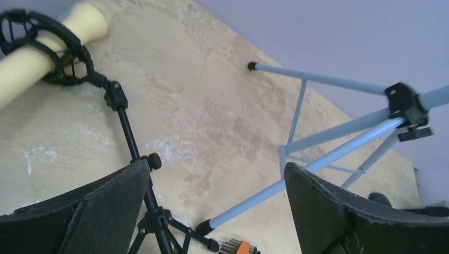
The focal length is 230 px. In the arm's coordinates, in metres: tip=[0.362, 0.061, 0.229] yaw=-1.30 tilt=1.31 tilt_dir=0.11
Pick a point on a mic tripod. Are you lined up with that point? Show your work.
Mic tripod: pixel (36, 23)
Where the gripper would land if lowered straight down: (140, 200)
Error right in the picture ≈ -0.158 m
Error up in the picture ≈ 0.171 m
Picture right, in the arm's axes = (cos(yaw), sin(yaw)) = (cos(-1.30), sin(-1.30)) = (0.267, -0.964)
Picture up, in the arm's axes = (-sin(yaw), cos(yaw)) = (0.964, 0.267)
Move = error right × picture right + error up × picture up = -0.158 × (0.267, -0.964) + 0.171 × (0.964, 0.267) = (0.123, 0.198) m
New position = tip + move = (0.362, 0.061) + (0.123, 0.198) = (0.485, 0.259) m
Distance to move = √(0.123² + 0.198²) = 0.233 m
Lined up (within 0.02 m)? 0.233 ≥ 0.02, so no
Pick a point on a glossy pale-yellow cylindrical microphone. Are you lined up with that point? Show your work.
Glossy pale-yellow cylindrical microphone: pixel (27, 64)
Where the gripper would land if lowered straight down: (140, 200)
Error right in the picture ≈ -0.154 m
Error up in the picture ≈ 0.124 m
Picture right, in the arm's axes = (cos(yaw), sin(yaw)) = (cos(-1.30), sin(-1.30)) = (0.267, -0.964)
Picture up, in the arm's axes = (-sin(yaw), cos(yaw)) = (0.964, 0.267)
Move = error right × picture right + error up × picture up = -0.154 × (0.267, -0.964) + 0.124 × (0.964, 0.267) = (0.078, 0.182) m
New position = tip + move = (0.362, 0.061) + (0.078, 0.182) = (0.440, 0.243) m
Distance to move = √(0.078² + 0.182²) = 0.198 m
Lined up (within 0.02 m)? 0.198 ≥ 0.02, so no
